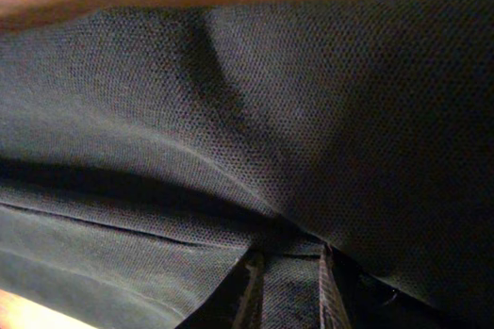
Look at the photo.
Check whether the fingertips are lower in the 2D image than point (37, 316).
No

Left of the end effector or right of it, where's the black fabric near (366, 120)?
Right

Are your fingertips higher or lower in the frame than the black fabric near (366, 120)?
Lower

